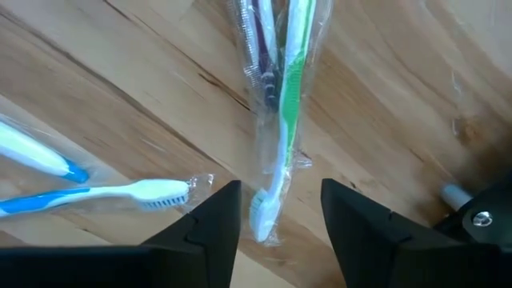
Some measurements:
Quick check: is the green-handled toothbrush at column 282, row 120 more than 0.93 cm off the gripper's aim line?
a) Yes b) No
a

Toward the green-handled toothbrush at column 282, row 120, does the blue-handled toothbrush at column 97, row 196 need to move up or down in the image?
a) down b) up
b

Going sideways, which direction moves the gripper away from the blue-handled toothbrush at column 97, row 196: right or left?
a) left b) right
b

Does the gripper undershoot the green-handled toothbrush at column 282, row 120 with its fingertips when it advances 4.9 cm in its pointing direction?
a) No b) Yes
a

